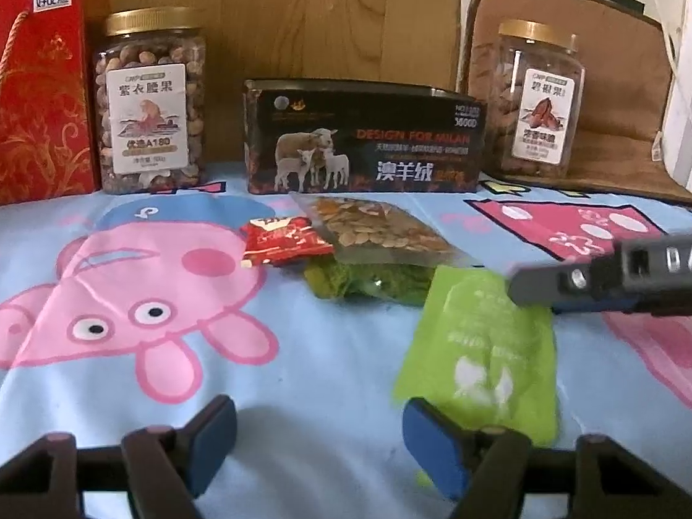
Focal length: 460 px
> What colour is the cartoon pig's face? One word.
Pink
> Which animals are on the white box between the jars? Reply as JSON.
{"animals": "sheep", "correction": "the box is black, not white"}
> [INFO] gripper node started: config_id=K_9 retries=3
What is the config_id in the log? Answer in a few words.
It is K_9.
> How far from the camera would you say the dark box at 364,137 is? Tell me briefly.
Depth: 0.343 m.
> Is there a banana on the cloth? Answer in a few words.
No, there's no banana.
